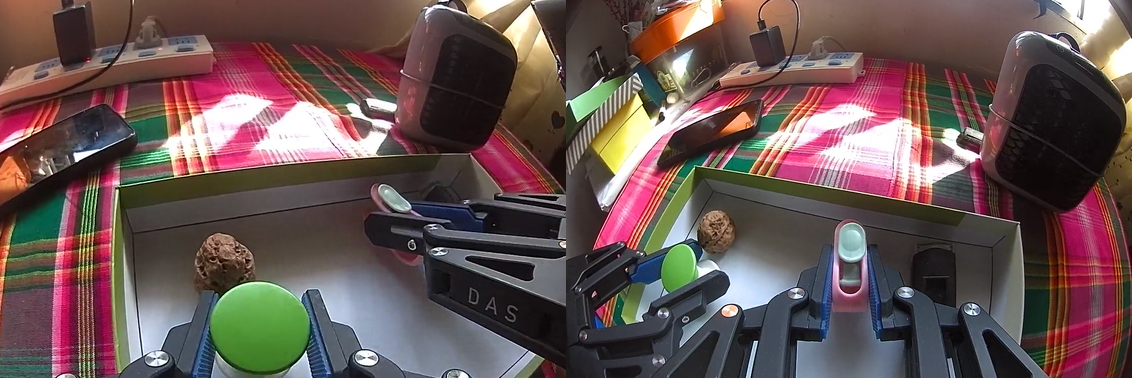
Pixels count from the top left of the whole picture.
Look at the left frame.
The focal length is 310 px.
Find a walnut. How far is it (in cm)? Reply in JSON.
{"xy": [224, 263], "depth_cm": 12.4}
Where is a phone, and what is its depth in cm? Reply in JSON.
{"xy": [43, 160], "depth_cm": 17.9}
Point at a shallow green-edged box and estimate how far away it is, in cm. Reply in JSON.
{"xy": [119, 261], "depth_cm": 11.6}
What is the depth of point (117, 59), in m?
0.26
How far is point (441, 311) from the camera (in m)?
0.15
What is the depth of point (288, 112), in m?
0.26
